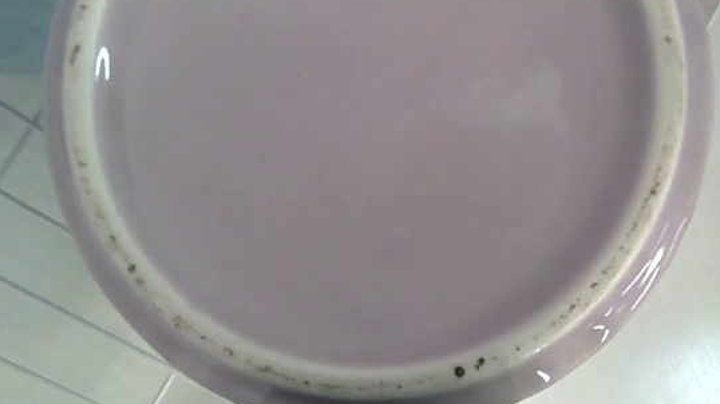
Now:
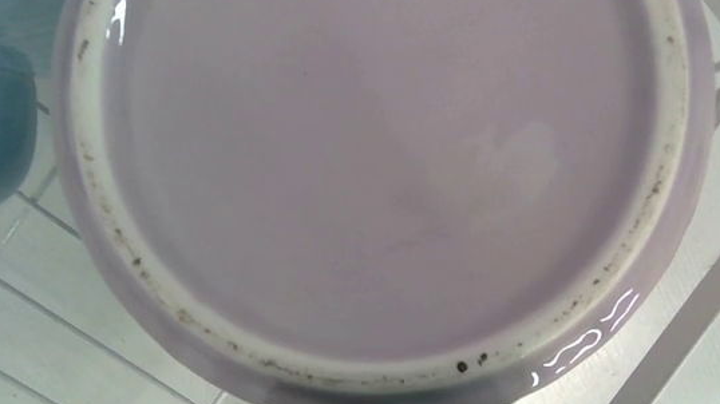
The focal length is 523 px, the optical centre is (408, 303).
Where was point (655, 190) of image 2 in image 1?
moved
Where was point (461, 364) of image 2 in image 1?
moved
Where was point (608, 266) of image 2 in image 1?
moved
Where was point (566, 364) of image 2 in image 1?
moved
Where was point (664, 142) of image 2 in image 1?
moved
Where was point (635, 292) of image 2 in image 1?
moved
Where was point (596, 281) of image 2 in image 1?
moved
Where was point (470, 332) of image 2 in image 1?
moved
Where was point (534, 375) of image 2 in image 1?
moved
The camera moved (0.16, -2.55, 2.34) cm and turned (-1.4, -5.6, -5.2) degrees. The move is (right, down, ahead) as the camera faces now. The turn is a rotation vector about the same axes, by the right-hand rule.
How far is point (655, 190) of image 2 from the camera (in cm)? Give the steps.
In image 1: it moved, so can't triangulate
Depth by eye ~ 7.2 cm
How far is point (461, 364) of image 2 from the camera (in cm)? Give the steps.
In image 1: it moved, so can't triangulate
Depth by eye ~ 7.3 cm
